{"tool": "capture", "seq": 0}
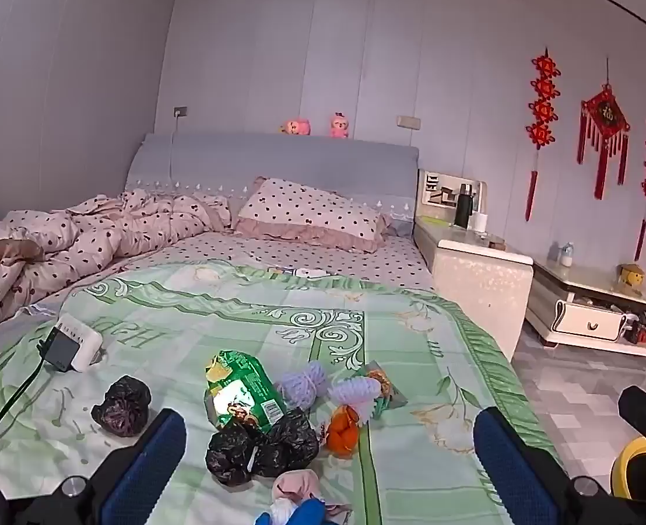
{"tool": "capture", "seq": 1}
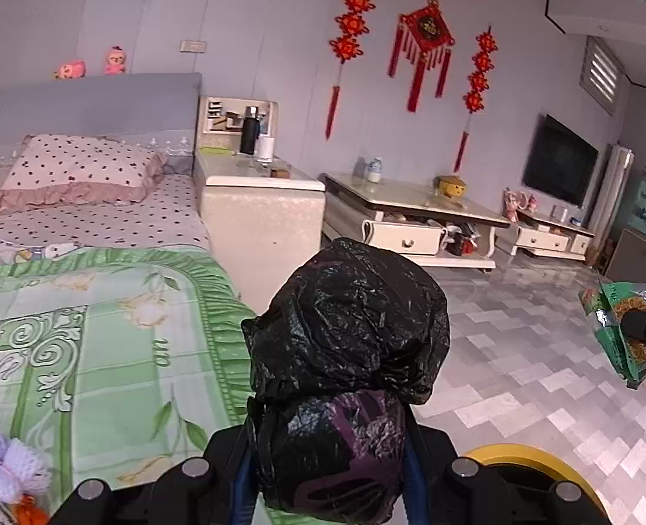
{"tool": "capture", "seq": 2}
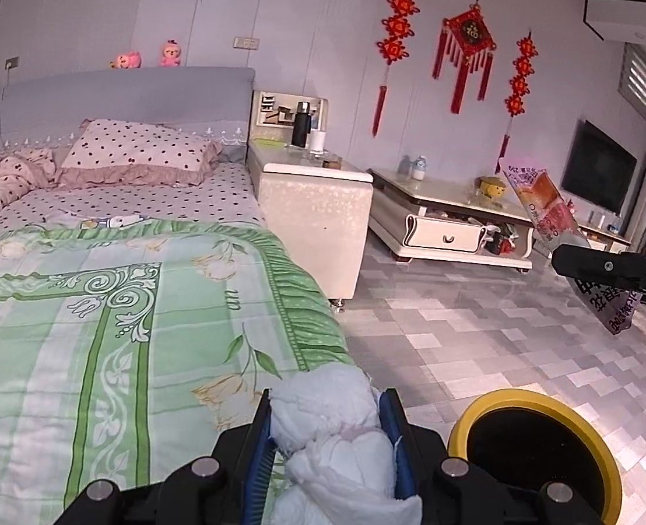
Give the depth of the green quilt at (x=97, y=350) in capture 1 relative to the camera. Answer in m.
0.46
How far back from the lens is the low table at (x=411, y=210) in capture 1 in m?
2.12
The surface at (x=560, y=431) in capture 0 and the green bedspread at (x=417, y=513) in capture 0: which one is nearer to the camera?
green bedspread at (x=417, y=513) in capture 0
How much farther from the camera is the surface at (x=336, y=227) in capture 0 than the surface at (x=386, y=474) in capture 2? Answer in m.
1.69
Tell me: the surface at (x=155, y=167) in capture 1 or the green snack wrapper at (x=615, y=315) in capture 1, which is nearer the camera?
green snack wrapper at (x=615, y=315) in capture 1
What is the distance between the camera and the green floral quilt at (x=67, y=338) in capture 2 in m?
0.46
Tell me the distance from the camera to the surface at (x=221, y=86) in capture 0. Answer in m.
2.43
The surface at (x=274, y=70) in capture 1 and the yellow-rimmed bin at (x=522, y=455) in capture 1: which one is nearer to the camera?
yellow-rimmed bin at (x=522, y=455) in capture 1
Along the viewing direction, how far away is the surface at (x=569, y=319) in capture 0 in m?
1.81
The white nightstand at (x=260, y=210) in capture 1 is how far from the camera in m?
1.26
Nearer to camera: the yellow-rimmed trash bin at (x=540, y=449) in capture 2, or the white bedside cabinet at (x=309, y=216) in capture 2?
yellow-rimmed trash bin
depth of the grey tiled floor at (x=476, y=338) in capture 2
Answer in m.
1.57
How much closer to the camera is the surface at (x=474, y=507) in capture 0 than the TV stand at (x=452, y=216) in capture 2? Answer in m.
1.98
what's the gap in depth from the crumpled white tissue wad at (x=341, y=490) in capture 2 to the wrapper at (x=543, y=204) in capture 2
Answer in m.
0.12
